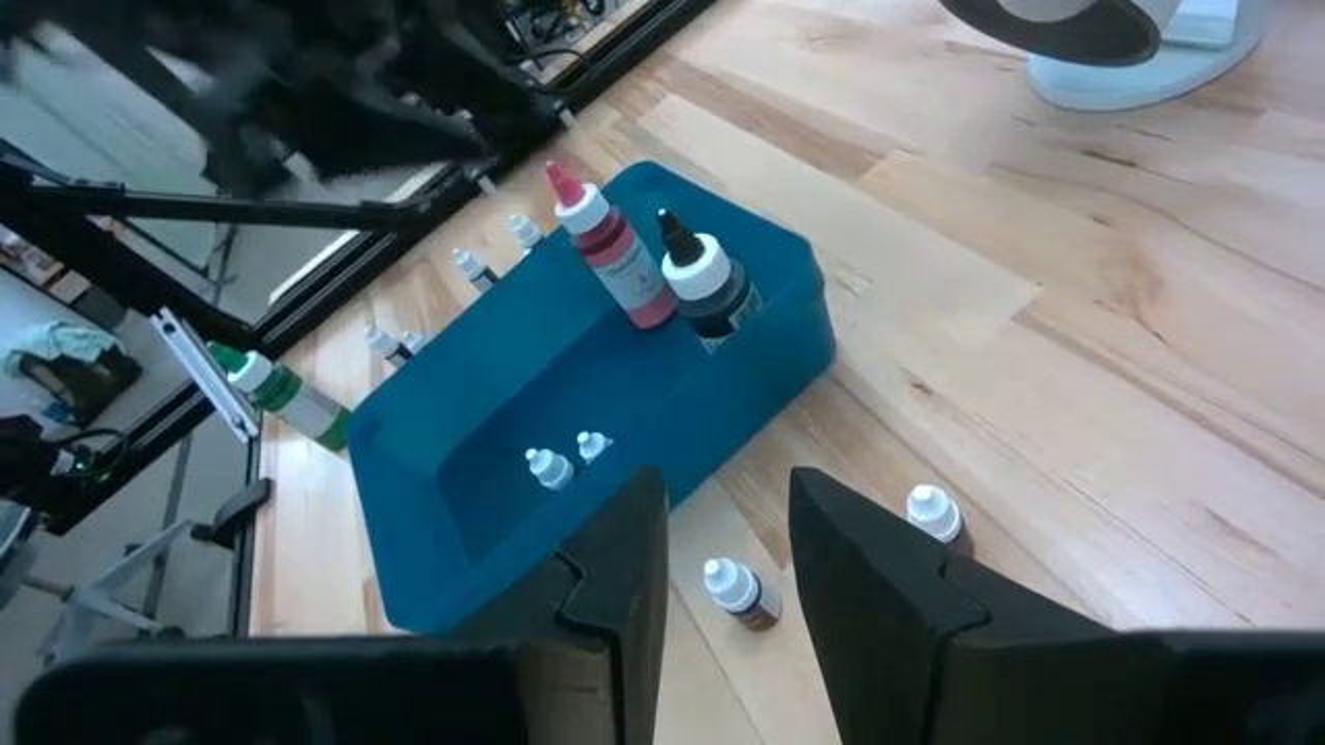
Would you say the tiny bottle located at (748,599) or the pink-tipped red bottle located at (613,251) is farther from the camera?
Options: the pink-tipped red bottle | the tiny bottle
the pink-tipped red bottle
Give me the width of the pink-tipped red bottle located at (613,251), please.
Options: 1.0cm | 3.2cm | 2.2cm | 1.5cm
3.2cm
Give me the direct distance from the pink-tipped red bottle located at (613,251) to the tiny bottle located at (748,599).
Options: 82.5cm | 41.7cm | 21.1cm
21.1cm
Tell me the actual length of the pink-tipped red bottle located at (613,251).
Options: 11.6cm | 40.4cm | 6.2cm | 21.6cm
11.6cm
